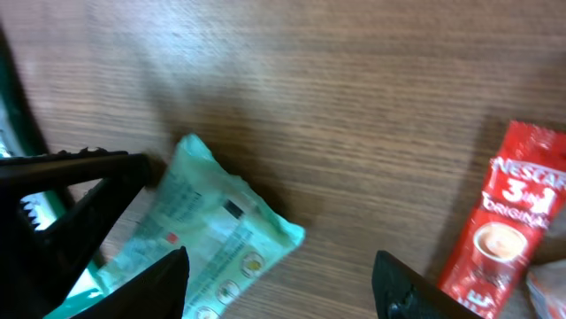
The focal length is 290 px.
[request] Using camera axes x right, y down, z forward, what displacement in mm would take the gripper's fingertips to the package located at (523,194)?
[reply] 103, -20, 24
[request] How would the fingertips need to move, in mm along the camera axes x right, y down, z forward, to reach the green packet? Give x, y, z.
[reply] -36, -6, 50
